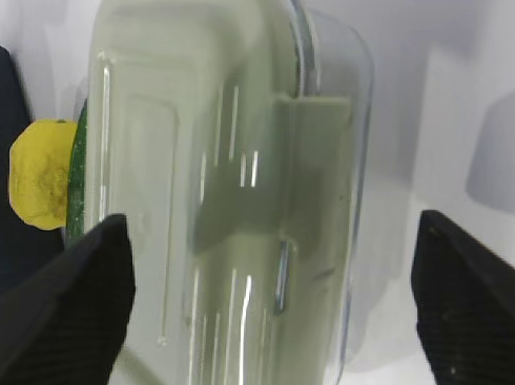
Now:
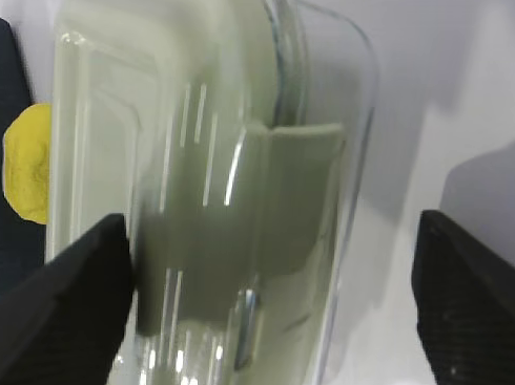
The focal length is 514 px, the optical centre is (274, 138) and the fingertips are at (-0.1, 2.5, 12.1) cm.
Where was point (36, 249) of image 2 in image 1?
[47, 250]
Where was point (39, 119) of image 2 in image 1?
[45, 132]
